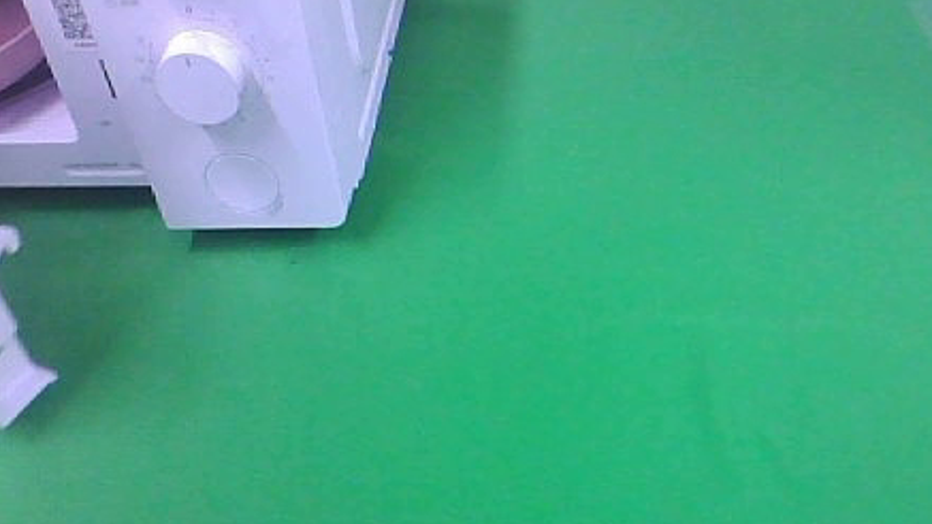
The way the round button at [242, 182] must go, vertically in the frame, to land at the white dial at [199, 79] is up.
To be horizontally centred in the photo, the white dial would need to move right.
